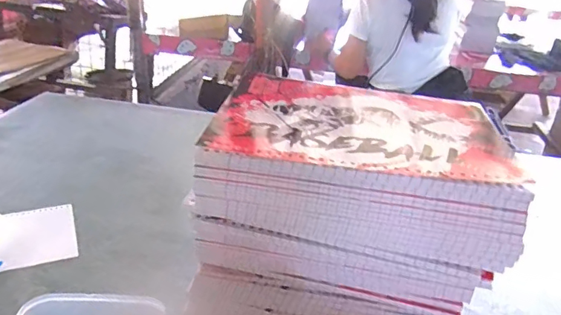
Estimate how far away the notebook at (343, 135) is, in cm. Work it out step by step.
Endpoints: (202, 135), (528, 180)
Real span: about 23.8 cm
Span in the image = sqrt((528 - 202)^2 + (180 - 135)^2) = 329 px
Focal length: about 480 px
Distance from the camera = focal length * real span / span in the image = 480 * 23.8 / 329 = 34.7 cm
